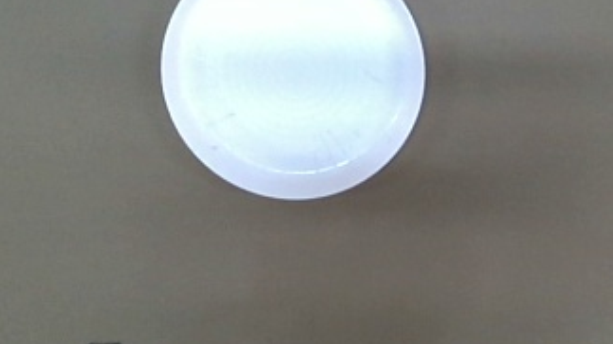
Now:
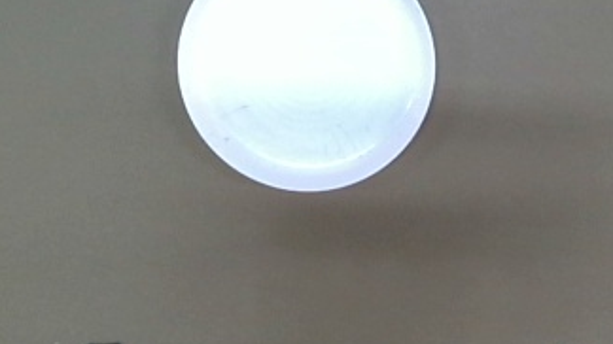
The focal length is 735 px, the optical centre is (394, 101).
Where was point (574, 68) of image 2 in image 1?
[567, 68]
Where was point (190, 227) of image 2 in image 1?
[180, 236]
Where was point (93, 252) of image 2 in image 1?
[83, 263]
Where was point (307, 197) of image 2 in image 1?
[298, 204]
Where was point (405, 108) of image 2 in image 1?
[395, 113]
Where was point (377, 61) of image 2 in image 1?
[365, 66]
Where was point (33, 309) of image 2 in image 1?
[25, 320]
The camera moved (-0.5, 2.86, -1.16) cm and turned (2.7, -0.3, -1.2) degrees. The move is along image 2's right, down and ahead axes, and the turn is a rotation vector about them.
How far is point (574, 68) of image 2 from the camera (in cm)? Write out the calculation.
Match in image 1: (567, 68)
Lens distortion: small
Without the rotation = (567, 68) rotated by (-2.7, 0.3, 1.2) degrees = (571, 106)
Disparity in y = 106 - 68 = 38 px
Pixels from centre = 106 - 101 = 5 px
Depth = (focal length * move down - pixels from centre * move ahead) / disparity = (735 * 2.86 - 5 * (-1.16)) / 38 = (2102.1 - (-5.8)) / 38 = 2107.9 / 38 = 55.5 cm
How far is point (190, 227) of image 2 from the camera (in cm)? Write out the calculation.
Match in image 1: (180, 236)
Lens distortion: small
Without the rotation = (180, 236) rotated by (-2.7, 0.3, 1.2) degrees = (179, 267)
Disparity in y = 267 - 227 = 40 px
Pixels from centre = 267 - 101 = 166 px
Depth = (focal length * move down - pixels from centre * move ahead) / disparity = (735 * 2.86 - 166 * (-1.16)) / 40 = (2102.1 - (-192.56)) / 40 = 2294.66 / 40 = 57.4 cm
